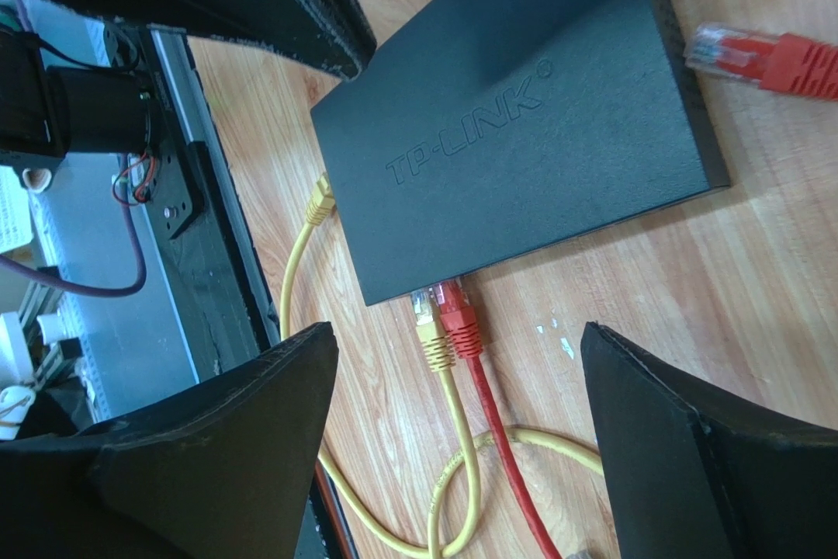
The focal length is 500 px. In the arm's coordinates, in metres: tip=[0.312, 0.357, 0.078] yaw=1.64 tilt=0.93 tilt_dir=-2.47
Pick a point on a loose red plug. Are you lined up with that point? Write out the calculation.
Loose red plug: at (773, 57)
Where the gripper would land if lowered vertically: (558, 299)
Error right in the image ≈ 0.070 m
Error up in the image ≈ 0.077 m
Image right, in the arm's axes = (cos(yaw), sin(yaw)) = (cos(1.64), sin(1.64)) = (-0.069, 0.998)
Image up, in the arm's axes = (-sin(yaw), cos(yaw)) = (-0.998, -0.069)
Move = error right * image right + error up * image up = 0.070 * (-0.069, 0.998) + 0.077 * (-0.998, -0.069) = (-0.082, 0.065) m
New position = tip + move = (0.312, 0.357) + (-0.082, 0.065) = (0.230, 0.422) m
Length of the move = sqrt((-0.082)^2 + 0.065^2) = 0.105 m
Lined up (within 0.02 m)? 0.105 >= 0.02, so no
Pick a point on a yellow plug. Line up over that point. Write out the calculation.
Yellow plug: at (429, 329)
Where the gripper would land if lowered vertically: (558, 299)
Error right in the image ≈ -0.054 m
Error up in the image ≈ -0.016 m
Image right, in the arm's axes = (cos(yaw), sin(yaw)) = (cos(1.64), sin(1.64)) = (-0.069, 0.998)
Image up, in the arm's axes = (-sin(yaw), cos(yaw)) = (-0.998, -0.069)
Move = error right * image right + error up * image up = -0.054 * (-0.069, 0.998) + (-0.016) * (-0.998, -0.069) = (0.020, -0.053) m
New position = tip + move = (0.312, 0.357) + (0.020, -0.053) = (0.332, 0.304) m
Length of the move = sqrt(0.020^2 + (-0.053)^2) = 0.057 m
Lined up already (within 0.02 m)? 0.057 >= 0.02, so no
